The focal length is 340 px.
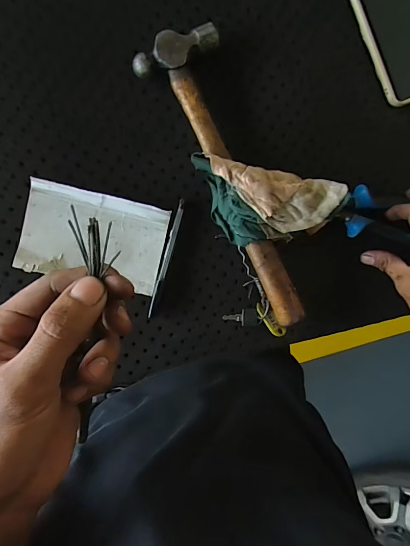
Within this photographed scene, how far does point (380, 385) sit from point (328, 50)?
1.489 metres

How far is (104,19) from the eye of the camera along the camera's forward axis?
1.203 ft

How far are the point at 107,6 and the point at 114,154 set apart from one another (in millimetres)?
152

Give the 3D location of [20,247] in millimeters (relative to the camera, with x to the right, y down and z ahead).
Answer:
(-197, -27, 367)

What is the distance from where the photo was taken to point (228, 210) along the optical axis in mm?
371

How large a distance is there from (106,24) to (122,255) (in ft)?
0.810

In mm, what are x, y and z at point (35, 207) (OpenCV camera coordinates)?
(-181, -70, 368)

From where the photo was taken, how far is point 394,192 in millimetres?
426

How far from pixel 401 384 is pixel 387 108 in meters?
1.357

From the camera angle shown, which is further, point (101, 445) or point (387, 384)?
point (387, 384)

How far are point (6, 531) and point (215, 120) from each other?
15.20 inches

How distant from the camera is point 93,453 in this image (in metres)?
0.279

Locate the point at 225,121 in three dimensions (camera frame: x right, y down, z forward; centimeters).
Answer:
(2.3, -17.1, 38.8)

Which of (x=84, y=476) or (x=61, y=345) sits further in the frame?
(x=84, y=476)

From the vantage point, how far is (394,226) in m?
0.416

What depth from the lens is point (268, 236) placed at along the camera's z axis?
374 millimetres

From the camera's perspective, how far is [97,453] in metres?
0.279

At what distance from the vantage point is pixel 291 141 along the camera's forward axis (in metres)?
0.402

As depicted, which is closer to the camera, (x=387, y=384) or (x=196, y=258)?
(x=196, y=258)

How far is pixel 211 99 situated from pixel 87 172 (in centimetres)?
15.8

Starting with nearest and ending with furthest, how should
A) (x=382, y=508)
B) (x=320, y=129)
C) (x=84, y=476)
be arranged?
(x=84, y=476)
(x=320, y=129)
(x=382, y=508)

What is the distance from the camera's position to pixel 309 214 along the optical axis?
1.164 feet

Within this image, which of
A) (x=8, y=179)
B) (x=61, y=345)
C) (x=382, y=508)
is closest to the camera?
(x=61, y=345)
